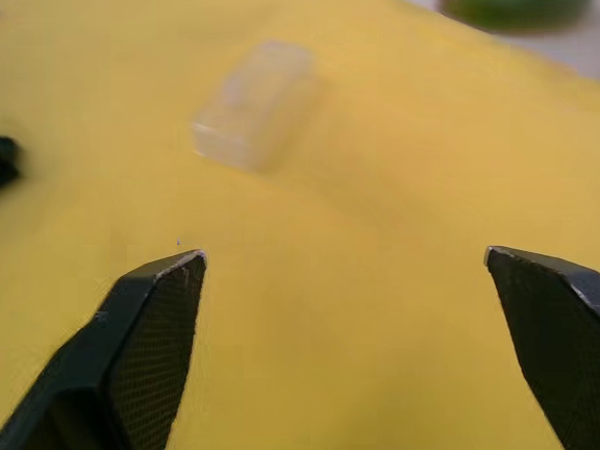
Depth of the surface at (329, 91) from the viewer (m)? ~0.268 m
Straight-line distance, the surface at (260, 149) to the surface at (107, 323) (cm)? ~18.2 cm
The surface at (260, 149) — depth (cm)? ~23.7 cm
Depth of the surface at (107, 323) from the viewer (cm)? ~6.4 cm
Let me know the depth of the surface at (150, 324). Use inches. ~2.7 in
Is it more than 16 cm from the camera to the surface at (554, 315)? No
